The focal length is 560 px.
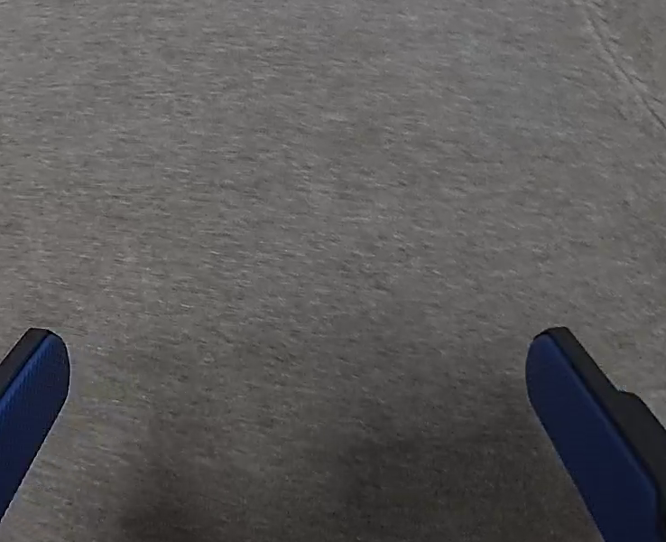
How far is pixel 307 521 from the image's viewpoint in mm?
172

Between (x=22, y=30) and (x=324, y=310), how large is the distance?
0.18m

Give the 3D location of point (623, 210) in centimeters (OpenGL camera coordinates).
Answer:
(10.3, 1.8, -17.7)

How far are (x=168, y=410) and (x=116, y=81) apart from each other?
0.413ft

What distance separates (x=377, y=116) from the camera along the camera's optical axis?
0.19 metres

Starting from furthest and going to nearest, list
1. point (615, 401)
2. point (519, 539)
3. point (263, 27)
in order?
point (263, 27) > point (519, 539) > point (615, 401)

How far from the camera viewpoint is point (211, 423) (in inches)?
7.02

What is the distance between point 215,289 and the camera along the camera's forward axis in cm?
18.3

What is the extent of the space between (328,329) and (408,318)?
0.085 feet

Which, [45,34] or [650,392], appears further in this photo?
[45,34]

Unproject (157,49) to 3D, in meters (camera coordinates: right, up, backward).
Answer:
(-0.069, 0.085, -0.197)

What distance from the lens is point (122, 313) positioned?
18.4 cm

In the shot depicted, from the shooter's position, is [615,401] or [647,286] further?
[647,286]

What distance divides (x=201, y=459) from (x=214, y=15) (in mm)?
164

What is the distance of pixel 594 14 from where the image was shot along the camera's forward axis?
0.18 metres

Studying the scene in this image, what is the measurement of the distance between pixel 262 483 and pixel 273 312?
0.06 metres

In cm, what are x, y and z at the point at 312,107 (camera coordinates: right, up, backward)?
(-0.7, 5.7, -19.0)

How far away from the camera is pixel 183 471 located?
17.6 cm

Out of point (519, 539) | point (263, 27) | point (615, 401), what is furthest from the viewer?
point (263, 27)

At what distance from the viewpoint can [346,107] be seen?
18.9 cm

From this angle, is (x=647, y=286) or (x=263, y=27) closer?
(x=647, y=286)

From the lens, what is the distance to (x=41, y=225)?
0.19 metres

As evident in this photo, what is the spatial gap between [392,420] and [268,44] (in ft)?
0.46
